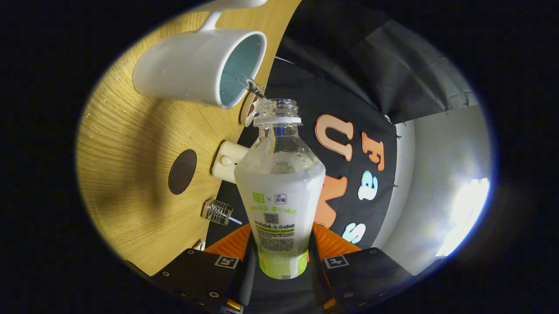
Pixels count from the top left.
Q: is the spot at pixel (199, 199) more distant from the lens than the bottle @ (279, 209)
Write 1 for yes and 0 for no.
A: 1
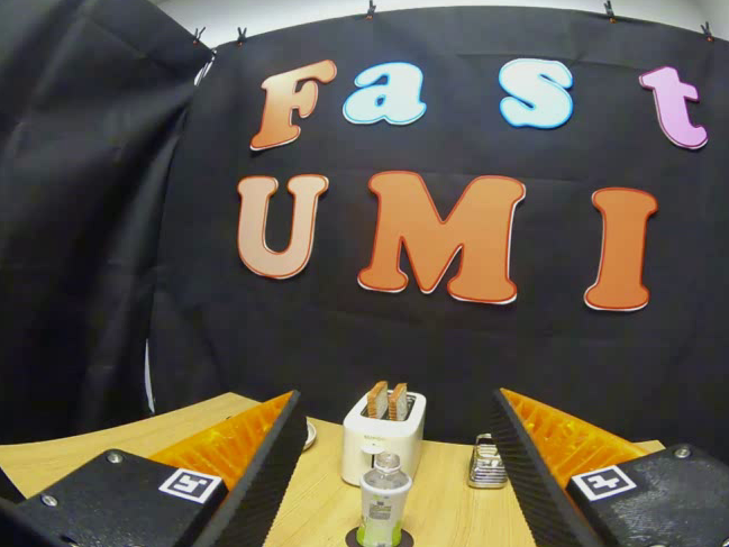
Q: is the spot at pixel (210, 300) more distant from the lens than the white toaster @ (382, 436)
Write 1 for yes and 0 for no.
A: 1
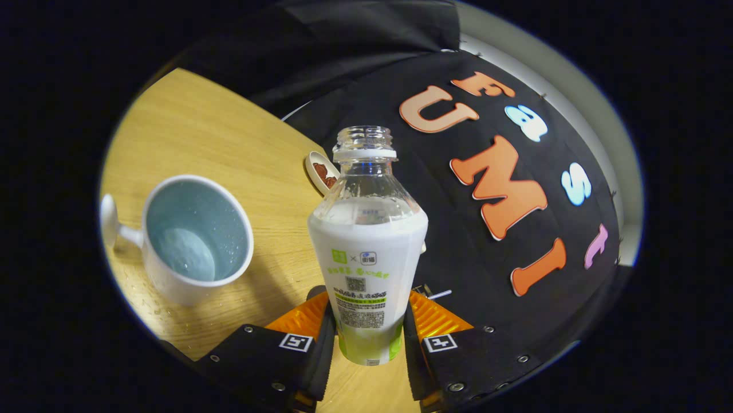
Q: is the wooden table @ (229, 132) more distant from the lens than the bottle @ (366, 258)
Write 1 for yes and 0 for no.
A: 1
